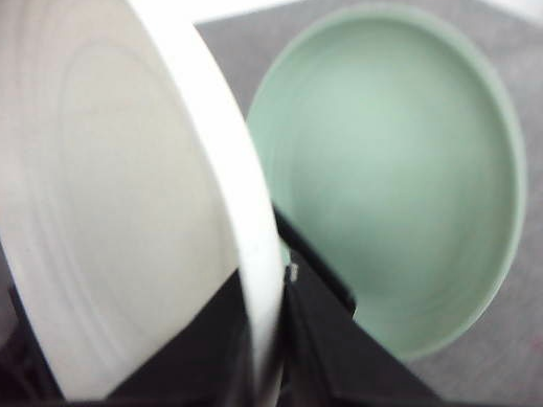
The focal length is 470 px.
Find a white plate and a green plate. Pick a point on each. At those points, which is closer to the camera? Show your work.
White plate: pixel (125, 182), depth ≈ 18.5 cm
Green plate: pixel (385, 130), depth ≈ 30.6 cm
Compare the depths: 18.5 < 30.6
Closer: white plate
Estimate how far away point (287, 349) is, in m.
0.106
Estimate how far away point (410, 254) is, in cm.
29.1
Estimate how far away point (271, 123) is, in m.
0.364
